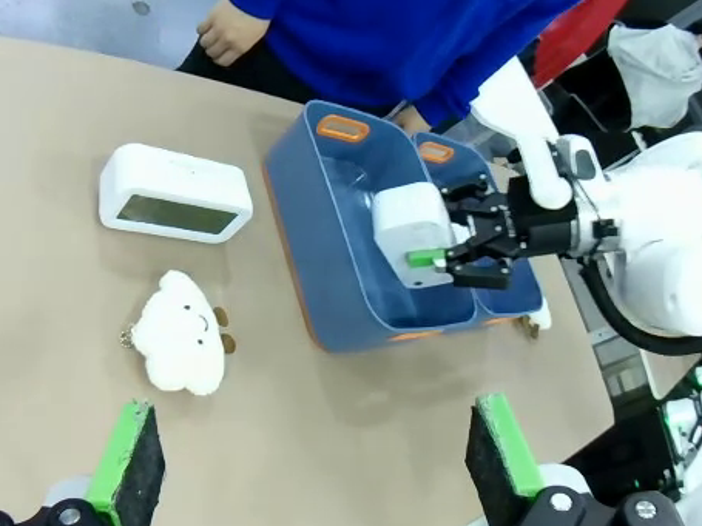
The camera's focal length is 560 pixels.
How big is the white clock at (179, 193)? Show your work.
True size ≈ 14.1 cm
Opposite edges: (101, 182), (252, 205)
Size in pixels = sqrt((252 - 101)^2 + (205 - 182)^2) = 153 px
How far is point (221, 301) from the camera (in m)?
0.535
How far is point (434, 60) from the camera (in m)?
0.786
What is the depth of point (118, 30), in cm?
178.8
